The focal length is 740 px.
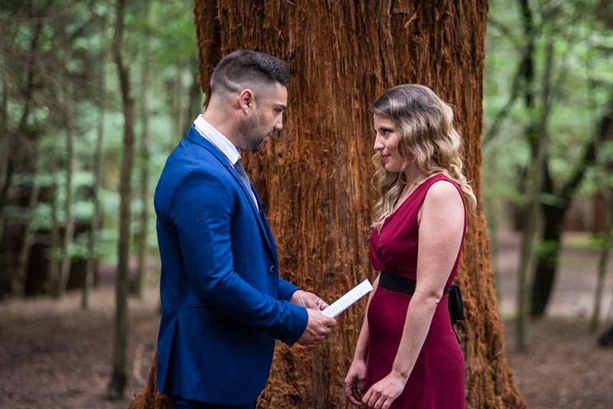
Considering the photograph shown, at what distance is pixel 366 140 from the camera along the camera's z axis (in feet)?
13.4

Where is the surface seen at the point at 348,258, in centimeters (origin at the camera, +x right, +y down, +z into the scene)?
(23, 30, 404)

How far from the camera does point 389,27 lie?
4096 mm

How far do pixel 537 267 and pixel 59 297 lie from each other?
948cm

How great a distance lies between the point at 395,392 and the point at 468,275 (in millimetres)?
1618

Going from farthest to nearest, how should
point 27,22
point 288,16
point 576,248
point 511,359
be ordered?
point 576,248 → point 511,359 → point 27,22 → point 288,16

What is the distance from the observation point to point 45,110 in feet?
31.9

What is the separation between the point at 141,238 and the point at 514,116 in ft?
23.8

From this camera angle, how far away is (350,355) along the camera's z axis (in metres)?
4.08

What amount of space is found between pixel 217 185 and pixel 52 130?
9.41m

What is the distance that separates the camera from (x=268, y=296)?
112 inches

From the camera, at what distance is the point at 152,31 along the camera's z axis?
37.3ft

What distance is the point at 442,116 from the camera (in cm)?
304

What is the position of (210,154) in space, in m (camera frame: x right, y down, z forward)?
(-0.36, -0.19, 2.82)

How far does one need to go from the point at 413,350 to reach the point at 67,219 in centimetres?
1084

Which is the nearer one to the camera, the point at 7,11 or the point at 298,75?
the point at 298,75

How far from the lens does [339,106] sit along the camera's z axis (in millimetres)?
4048

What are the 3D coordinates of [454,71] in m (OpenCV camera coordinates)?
(0.88, -0.79, 4.31)

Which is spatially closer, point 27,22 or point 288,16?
point 288,16

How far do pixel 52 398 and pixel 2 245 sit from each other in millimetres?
9473

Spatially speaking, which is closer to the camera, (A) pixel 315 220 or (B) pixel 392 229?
(B) pixel 392 229

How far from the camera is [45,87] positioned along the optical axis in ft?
32.1

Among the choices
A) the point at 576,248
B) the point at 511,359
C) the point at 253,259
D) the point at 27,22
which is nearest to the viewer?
the point at 253,259
